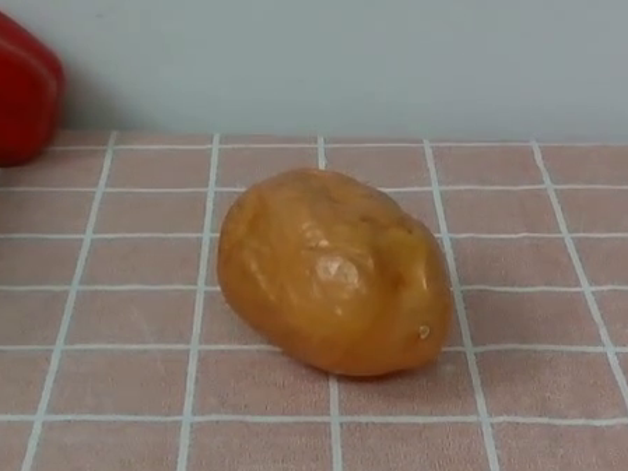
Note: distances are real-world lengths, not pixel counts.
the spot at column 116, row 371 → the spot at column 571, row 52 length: 265 millimetres
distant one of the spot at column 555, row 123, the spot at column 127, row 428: the spot at column 555, row 123
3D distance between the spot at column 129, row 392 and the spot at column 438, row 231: 151 millimetres
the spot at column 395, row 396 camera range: 408 millimetres
